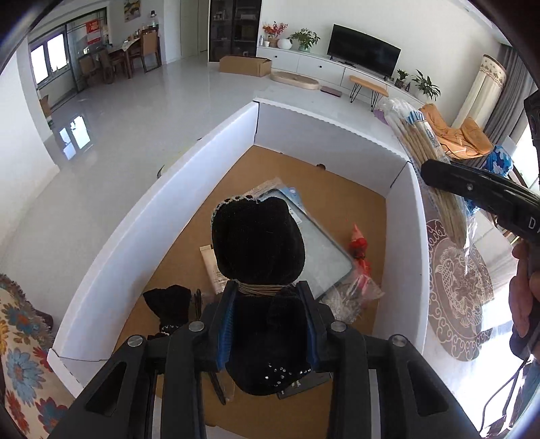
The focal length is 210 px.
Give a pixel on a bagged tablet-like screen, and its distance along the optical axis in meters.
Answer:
(321,250), 0.227 meters

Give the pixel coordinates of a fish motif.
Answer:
[456, 287]

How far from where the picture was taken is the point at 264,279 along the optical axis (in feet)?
0.391

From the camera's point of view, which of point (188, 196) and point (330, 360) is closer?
point (330, 360)

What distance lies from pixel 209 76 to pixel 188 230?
2827mm

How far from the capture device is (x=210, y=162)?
0.270 metres

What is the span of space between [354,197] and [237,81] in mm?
2458

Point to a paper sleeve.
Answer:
(211,263)

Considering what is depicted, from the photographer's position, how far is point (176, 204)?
23.4cm

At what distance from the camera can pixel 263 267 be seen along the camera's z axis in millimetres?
117

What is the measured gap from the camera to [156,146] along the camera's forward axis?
1253 millimetres

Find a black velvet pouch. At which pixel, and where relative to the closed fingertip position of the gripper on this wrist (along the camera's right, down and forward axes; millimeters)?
(258, 250), offset (-3, -26, -15)

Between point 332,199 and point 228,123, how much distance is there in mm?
212

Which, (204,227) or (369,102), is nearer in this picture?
(204,227)

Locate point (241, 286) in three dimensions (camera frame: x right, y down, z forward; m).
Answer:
(-0.014, 0.031, 0.121)

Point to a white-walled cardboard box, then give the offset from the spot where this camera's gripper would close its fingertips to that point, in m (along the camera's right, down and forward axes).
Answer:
(142, 223), offset (-0.123, -0.046, 0.053)

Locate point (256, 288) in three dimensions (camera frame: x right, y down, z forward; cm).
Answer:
(-0.5, 3.2, 12.0)

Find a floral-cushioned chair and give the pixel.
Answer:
(20, 355)

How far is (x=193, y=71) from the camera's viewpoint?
2237mm

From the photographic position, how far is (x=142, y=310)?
0.708 feet

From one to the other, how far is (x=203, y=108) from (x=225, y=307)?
1955mm

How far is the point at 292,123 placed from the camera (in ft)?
1.063

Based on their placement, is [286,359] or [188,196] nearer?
[286,359]
